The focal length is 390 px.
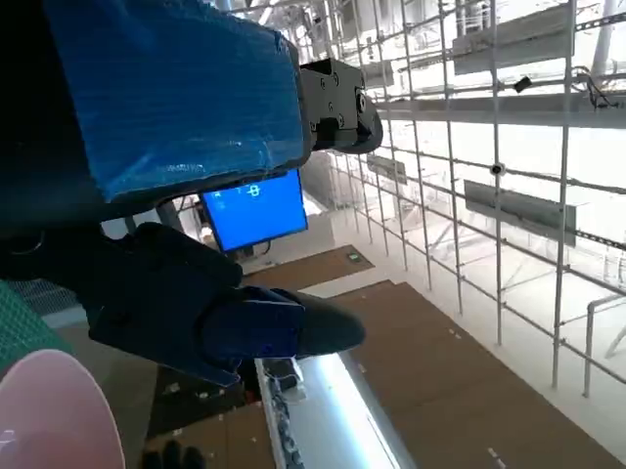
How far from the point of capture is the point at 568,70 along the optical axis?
82.50 inches

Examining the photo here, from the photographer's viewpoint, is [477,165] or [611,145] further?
[477,165]

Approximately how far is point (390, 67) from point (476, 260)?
2078 mm

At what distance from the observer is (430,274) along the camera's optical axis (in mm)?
3850

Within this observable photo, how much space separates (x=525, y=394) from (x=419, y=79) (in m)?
2.705

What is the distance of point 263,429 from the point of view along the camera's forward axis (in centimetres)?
227.2

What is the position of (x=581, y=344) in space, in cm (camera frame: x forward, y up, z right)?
(255.9, -72.5, 181.8)

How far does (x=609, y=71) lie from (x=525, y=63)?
0.536m

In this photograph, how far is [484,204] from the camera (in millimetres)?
3221

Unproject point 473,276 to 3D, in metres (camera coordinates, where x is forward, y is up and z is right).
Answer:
(3.478, -0.356, 1.474)

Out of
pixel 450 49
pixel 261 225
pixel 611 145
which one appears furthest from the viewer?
pixel 450 49

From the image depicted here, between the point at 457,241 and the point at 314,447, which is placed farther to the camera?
the point at 457,241

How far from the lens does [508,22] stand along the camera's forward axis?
2.415m

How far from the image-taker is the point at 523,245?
2971mm

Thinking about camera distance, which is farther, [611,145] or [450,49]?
[450,49]

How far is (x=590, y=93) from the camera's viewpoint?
2.019 metres

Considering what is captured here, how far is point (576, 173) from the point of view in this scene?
237.1 centimetres

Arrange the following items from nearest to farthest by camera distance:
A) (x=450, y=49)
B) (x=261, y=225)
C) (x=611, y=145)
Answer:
(x=261, y=225), (x=611, y=145), (x=450, y=49)

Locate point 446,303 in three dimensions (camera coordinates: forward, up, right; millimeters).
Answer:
(3443, -598, 1211)

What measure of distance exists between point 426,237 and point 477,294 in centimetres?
84.4

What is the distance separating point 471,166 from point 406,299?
1.285 m

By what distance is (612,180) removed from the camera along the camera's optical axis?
2183mm

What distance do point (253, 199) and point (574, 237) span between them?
2276 mm
